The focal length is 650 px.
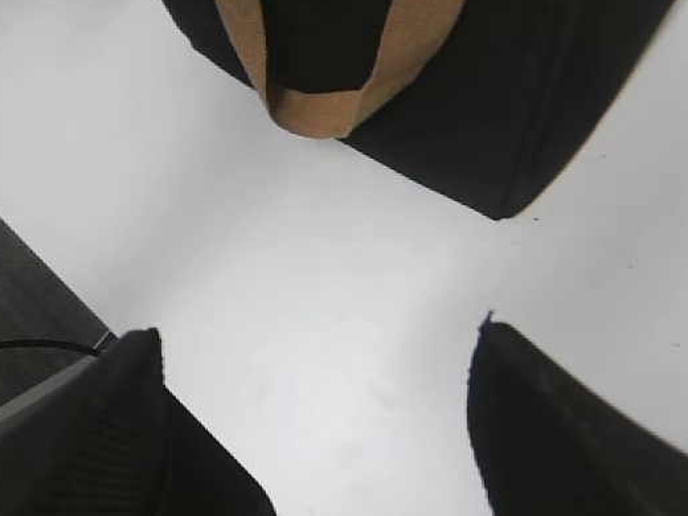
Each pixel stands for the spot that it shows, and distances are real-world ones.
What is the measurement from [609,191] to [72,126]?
35.5 cm

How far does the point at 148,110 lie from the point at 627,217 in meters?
0.310

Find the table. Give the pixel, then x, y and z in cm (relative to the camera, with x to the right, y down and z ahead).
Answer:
(318, 335), at (-1.6, 4.8, 40.0)

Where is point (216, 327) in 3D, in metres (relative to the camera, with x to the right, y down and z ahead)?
(-0.082, 0.045, 0.417)

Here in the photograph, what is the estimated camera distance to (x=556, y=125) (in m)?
0.304

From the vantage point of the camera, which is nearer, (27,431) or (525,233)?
(27,431)

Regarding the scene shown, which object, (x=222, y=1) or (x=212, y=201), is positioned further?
(x=212, y=201)

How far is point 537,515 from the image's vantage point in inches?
3.60

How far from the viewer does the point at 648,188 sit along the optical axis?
0.359 meters

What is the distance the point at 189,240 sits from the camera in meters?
0.427

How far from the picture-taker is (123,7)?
451 millimetres

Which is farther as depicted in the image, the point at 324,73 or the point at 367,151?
the point at 367,151

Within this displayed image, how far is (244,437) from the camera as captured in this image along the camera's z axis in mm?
407

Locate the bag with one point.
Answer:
[506,98]

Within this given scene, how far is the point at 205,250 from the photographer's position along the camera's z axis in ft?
1.390

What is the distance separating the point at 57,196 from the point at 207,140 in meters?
0.119

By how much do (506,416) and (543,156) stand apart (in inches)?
9.83

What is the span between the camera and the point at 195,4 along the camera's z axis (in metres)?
0.381

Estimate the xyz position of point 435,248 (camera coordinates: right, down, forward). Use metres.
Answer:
(0.054, -0.006, 0.386)
